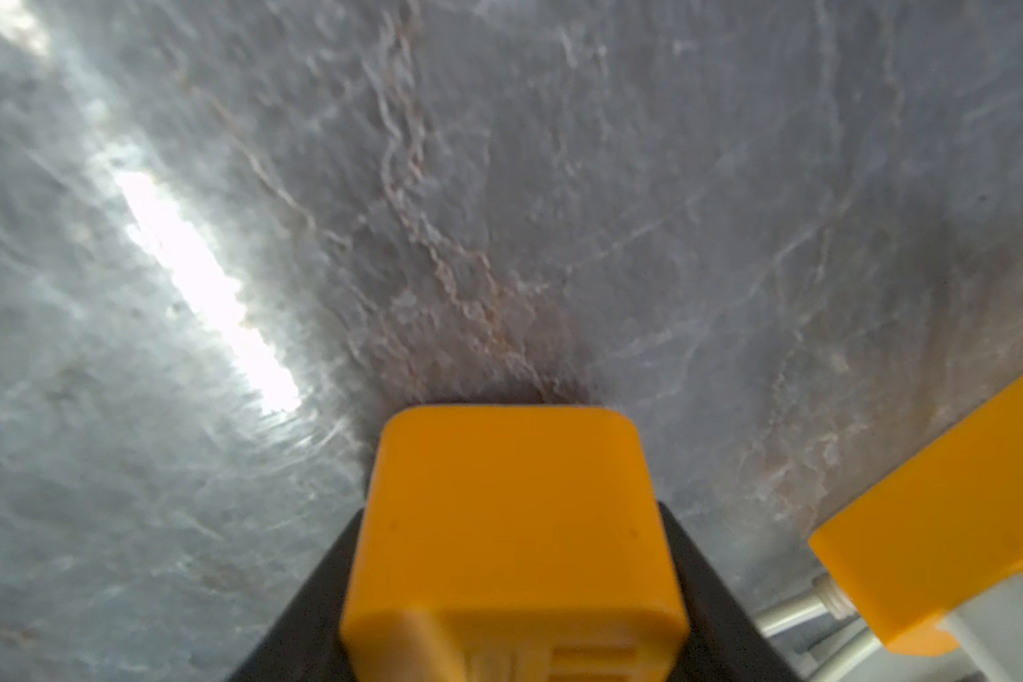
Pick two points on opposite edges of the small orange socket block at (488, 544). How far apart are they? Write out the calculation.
Actual span ~ 4.5 cm
Opposite edges: (358, 544), (667, 544)
Span in pixels = 667 - 358 = 309 px
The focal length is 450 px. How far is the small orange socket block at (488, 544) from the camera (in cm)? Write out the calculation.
Depth = focal length * actual span / span in pixels = 450 * 4.5 / 309 = 6.6 cm
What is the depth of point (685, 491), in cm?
12.2
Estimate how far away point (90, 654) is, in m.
0.104
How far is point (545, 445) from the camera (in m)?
0.076
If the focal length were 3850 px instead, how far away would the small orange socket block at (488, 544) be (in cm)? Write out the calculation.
Depth = focal length * actual span / span in pixels = 3850 * 4.5 / 309 = 56.1 cm
